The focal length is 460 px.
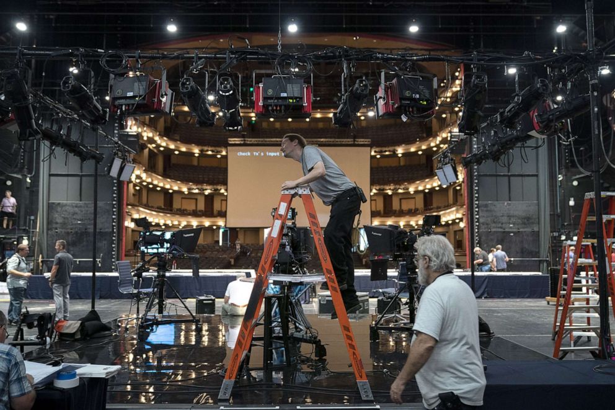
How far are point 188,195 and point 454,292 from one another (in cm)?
3950

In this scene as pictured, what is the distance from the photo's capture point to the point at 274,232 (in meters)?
3.46

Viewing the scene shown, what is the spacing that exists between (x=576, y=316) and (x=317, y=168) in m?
4.95

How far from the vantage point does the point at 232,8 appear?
1400cm

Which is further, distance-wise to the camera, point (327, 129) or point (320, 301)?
point (327, 129)

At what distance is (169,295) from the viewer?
47.5 feet

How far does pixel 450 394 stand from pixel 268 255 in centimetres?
161

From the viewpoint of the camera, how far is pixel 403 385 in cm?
228

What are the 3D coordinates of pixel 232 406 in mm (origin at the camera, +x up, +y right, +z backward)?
(-1364, -510, -3084)

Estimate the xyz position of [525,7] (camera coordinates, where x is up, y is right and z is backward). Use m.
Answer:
(6.09, 6.71, -14.02)

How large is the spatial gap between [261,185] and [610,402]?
74.6 ft

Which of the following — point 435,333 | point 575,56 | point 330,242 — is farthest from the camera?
point 575,56

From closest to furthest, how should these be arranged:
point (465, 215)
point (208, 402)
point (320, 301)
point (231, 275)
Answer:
1. point (208, 402)
2. point (320, 301)
3. point (231, 275)
4. point (465, 215)

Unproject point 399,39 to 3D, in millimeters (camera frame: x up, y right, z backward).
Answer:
(5877, 3269, -16172)

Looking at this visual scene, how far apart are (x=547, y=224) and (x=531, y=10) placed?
8711mm

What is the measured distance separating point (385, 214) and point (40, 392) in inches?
1308

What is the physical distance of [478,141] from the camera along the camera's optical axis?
18.5 metres

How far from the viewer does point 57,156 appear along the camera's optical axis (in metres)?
19.2

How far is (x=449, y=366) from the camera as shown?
2328mm

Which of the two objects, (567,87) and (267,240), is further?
(567,87)

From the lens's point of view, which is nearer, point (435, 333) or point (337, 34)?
point (435, 333)

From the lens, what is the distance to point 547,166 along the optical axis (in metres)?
19.0

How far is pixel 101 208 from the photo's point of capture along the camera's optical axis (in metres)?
18.8
